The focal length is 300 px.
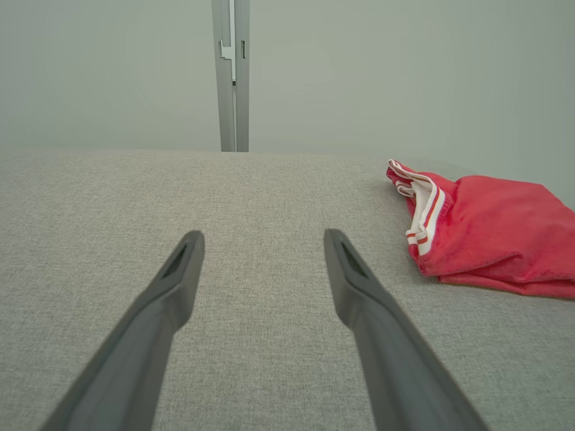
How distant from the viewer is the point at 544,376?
0.670ft

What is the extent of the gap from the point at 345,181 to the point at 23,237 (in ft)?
1.18

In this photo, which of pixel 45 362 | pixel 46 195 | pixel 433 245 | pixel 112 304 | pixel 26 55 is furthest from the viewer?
pixel 26 55

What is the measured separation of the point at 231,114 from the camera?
728 mm

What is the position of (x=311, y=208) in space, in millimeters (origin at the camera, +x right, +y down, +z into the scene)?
(25, -7, 329)

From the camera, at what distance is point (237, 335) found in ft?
0.65

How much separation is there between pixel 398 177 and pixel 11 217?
0.42 m

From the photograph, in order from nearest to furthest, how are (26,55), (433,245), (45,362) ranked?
(45,362) < (433,245) < (26,55)

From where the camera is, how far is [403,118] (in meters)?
0.75

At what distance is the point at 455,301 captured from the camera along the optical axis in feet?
0.80

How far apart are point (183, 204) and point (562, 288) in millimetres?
346

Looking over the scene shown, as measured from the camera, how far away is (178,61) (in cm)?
65.0

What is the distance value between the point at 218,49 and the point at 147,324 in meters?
0.71

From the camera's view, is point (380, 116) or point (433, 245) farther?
point (380, 116)

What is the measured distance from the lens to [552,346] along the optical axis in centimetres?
22.4

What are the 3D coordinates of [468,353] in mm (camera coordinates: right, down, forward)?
(121, 93, 211)

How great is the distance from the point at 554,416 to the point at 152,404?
23.9cm

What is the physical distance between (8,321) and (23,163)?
0.31m

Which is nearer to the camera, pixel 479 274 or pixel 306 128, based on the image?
pixel 479 274

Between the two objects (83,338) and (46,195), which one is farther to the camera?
(46,195)

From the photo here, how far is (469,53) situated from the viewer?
67.9 cm

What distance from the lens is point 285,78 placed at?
2.273 feet

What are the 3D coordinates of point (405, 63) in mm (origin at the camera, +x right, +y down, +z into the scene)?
(260, -335, 686)
